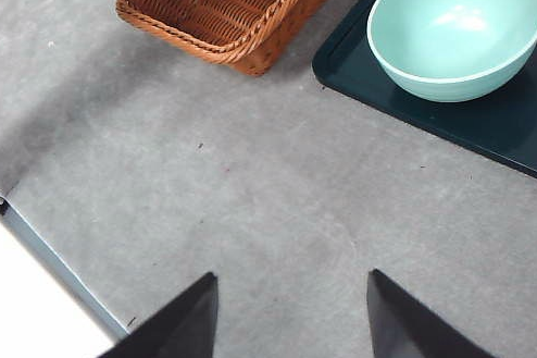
**Question:** Report fingertip-to-teal bowl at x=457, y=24 range. In mm, please.
**Answer:** roughly 340 mm

**Question:** how far in front of the tool tip is the basket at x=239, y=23, along the approach
In mm, please.
**Answer:** roughly 413 mm

**Question:** Lining up with the basket — what's the left/right and up/down move for the gripper (mm)?
**Answer:** left by 51 mm and up by 30 mm

